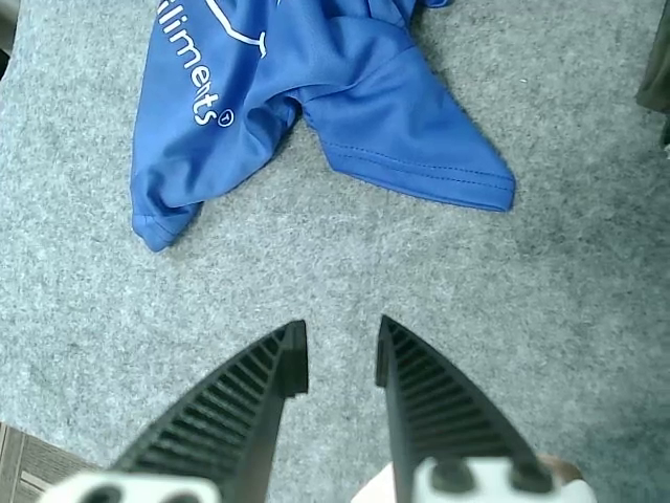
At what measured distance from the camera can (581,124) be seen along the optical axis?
0.244m

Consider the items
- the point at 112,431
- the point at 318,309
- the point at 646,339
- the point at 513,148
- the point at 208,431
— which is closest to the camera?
the point at 208,431

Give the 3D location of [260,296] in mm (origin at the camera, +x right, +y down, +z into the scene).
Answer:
(-47, 28, 304)

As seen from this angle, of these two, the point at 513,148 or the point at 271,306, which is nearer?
the point at 513,148

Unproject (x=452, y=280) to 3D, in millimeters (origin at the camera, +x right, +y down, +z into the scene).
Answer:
(66, 15, 260)

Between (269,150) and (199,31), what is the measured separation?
0.087m

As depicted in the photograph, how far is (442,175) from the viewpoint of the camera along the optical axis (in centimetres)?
25.8

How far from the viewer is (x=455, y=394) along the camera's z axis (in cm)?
9.5

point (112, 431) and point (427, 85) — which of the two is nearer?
point (427, 85)

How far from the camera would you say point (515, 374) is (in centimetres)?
24.2

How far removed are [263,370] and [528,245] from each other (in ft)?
0.612

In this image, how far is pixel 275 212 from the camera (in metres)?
0.305

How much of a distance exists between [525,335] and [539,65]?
0.144 meters

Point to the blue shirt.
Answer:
[303,94]

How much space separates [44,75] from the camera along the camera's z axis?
0.398 m

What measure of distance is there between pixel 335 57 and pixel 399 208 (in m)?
0.089

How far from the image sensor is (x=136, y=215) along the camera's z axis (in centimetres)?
31.6

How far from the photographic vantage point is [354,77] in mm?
249
